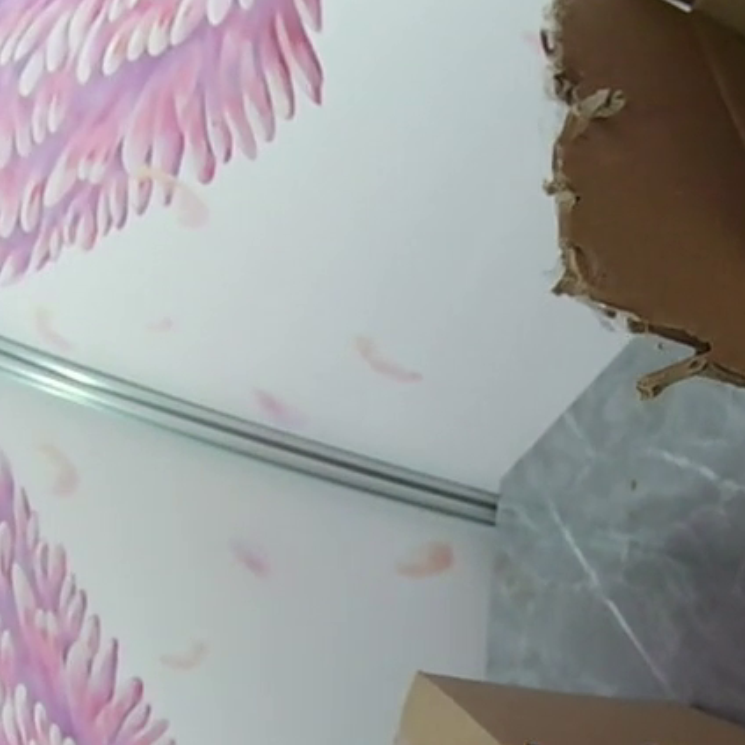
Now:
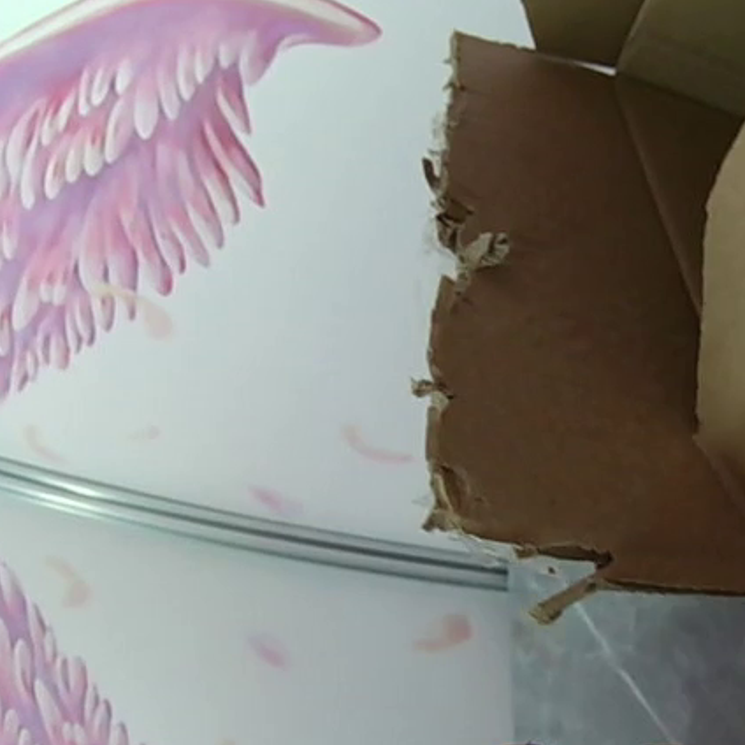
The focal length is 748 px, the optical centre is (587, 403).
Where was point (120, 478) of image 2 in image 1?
[125, 370]
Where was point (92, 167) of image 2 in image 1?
[155, 48]
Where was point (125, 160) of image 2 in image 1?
[190, 44]
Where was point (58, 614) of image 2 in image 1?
[45, 500]
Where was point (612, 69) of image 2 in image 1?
[688, 6]
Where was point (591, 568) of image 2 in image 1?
[691, 352]
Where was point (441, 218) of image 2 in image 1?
[558, 78]
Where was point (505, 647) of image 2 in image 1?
[485, 580]
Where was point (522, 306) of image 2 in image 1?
[631, 152]
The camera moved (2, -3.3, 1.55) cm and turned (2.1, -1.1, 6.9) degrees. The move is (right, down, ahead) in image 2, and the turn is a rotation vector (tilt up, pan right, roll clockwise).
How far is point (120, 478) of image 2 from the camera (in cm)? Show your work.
Match in image 1: (125, 370)
Lens distortion: too large to triangulate
Depth by eye ≈ 68.9 cm
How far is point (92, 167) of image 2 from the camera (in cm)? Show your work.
Match in image 1: (155, 48)
Lens distortion: too large to triangulate
Depth by eye ≈ 39.7 cm
